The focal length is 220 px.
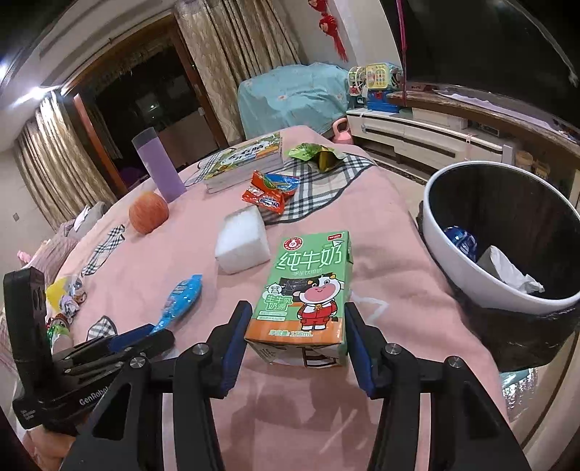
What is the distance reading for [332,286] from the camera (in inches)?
4.00

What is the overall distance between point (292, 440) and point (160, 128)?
4015 mm

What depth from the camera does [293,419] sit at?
10.6 centimetres

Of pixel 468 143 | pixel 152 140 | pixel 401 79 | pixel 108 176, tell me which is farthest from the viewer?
pixel 108 176

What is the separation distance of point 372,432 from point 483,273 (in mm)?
113

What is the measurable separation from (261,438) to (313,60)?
2639 mm

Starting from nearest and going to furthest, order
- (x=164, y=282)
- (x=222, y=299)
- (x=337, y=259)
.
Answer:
(x=337, y=259) < (x=222, y=299) < (x=164, y=282)

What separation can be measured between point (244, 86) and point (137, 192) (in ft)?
4.584

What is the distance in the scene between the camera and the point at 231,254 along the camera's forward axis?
20.3 centimetres

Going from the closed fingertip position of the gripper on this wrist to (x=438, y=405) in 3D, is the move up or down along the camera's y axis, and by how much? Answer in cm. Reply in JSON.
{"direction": "down", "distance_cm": 1.9}

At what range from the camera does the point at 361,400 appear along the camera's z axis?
0.104 meters

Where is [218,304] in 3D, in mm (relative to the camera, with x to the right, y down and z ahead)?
(-71, 52, 195)

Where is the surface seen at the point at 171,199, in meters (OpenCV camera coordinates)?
(-0.299, -0.119, 0.474)

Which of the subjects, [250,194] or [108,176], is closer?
[250,194]

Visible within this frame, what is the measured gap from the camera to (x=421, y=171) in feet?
3.546

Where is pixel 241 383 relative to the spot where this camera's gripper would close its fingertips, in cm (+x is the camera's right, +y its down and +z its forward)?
(-3.8, 5.8, 0.3)

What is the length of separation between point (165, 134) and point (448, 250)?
3.980 metres

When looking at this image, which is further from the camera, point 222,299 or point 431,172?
point 431,172

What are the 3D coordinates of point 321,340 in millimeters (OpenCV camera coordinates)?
(11, 37, 85)

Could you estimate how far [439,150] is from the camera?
84.6cm

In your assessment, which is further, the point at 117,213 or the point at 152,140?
the point at 117,213

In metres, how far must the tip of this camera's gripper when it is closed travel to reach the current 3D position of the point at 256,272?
0.092

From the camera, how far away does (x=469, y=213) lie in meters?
0.216

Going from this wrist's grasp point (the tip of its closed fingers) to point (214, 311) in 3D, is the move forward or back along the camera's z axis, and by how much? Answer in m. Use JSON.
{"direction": "forward", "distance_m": 0.061}

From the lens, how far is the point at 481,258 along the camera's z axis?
18.1 centimetres

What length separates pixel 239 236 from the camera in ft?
0.693

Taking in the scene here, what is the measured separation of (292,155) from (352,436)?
1.193 ft
